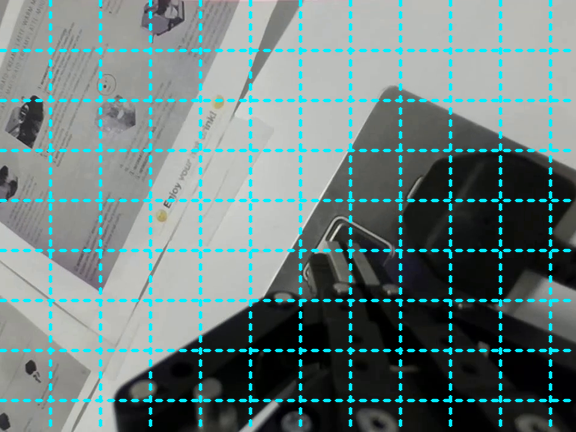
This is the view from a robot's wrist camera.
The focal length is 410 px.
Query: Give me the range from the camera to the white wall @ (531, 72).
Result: Around 17 centimetres.
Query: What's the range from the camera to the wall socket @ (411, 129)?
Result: Around 18 centimetres.
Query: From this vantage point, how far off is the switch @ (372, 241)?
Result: Around 18 centimetres.
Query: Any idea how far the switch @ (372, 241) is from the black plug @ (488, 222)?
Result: Around 5 centimetres.
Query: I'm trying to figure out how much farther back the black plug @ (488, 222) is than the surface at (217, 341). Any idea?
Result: Around 5 centimetres.
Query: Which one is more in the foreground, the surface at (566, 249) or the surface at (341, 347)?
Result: The surface at (341, 347).
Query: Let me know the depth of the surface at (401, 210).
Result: Around 18 centimetres.
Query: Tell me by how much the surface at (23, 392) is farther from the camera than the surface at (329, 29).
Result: Around 5 centimetres.
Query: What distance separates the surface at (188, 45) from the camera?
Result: Around 19 centimetres.
